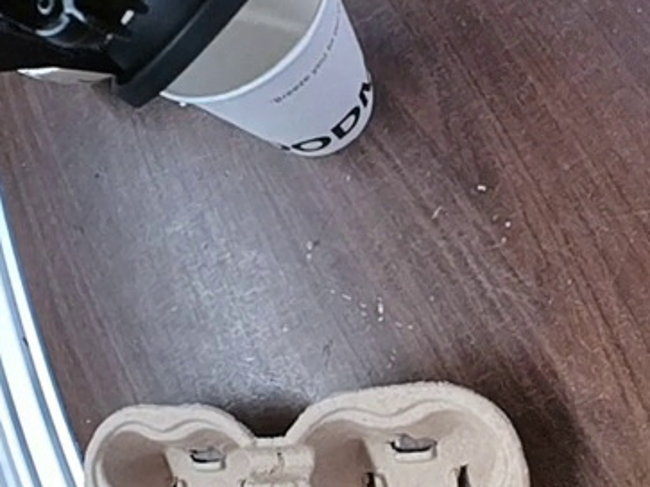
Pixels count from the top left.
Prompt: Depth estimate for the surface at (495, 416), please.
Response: 22.2 centimetres.

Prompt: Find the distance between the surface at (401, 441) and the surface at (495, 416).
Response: 6.5 centimetres.

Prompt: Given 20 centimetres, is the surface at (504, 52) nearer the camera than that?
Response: No.

